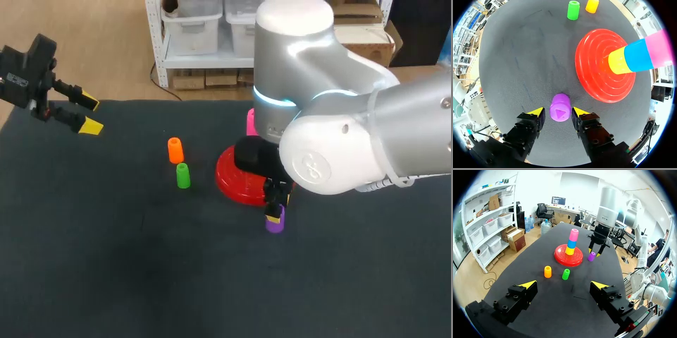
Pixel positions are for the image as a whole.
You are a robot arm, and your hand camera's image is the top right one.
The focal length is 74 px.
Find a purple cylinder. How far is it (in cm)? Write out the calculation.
Location: (559, 109)
Endpoints: (549, 107), (571, 107)
Size in the image = 571 - 549 = 22 px
Real size ≈ 3.1 cm
Distance = focal length * real size / size in the image = 74 * 3.1 / 22 = 10.4 cm
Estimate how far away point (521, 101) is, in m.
0.157
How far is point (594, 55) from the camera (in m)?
0.123
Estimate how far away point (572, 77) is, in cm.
14.6
